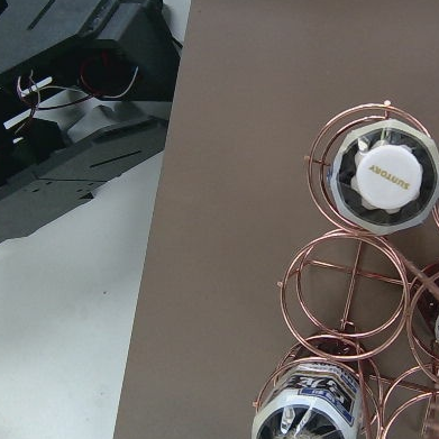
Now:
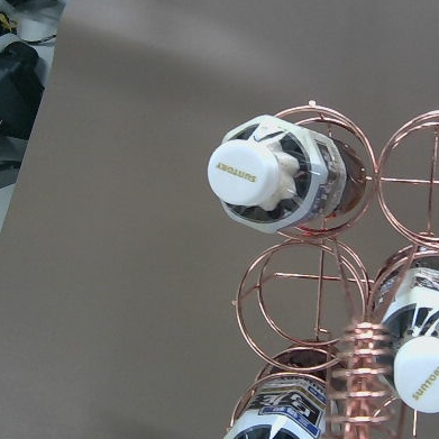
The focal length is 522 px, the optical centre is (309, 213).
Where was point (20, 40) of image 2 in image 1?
out of view
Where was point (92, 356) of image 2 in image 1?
[283, 356]
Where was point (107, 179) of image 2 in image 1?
[277, 125]
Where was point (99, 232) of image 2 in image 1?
[275, 195]
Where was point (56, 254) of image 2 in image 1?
[224, 229]
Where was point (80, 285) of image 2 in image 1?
[258, 266]
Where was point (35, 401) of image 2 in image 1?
[217, 419]
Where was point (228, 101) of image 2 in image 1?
out of view
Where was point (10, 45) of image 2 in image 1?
out of view
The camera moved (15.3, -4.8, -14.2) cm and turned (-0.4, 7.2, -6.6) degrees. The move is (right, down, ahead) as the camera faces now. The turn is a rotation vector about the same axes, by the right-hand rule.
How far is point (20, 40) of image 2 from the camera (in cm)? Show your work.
Same point in image 1: out of view, so can't triangulate
Estimated depth ~ 67.0 cm
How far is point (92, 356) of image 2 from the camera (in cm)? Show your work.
Same point in image 1: (283, 356)
Lens distortion: small
Without the rotation = (283, 356) rotated by (0.4, -7.2, 6.6) degrees = (200, 347)
Shift in x = 200 - 92 = 108 px
Pixels from centre = 200 - 309 = -109 px
Depth = (focal length * move right - pixels from centre * move ahead) / shift = (522 * 15.3 - (-109) * (-14.2)) / 108 = (7986.6 - 1547.8) / 108 = 6438.8 / 108 = 59.6 cm
